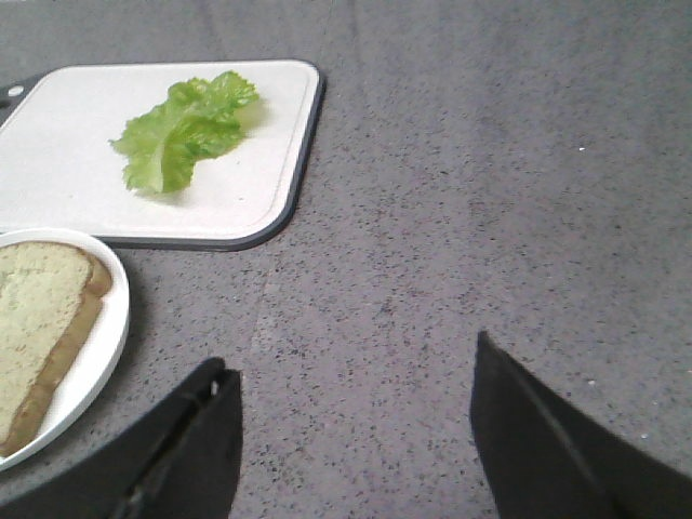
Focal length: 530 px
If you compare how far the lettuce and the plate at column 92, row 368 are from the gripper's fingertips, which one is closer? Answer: The plate.
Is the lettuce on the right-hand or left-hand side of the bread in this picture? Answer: Right.
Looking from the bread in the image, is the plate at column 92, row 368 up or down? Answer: Down.
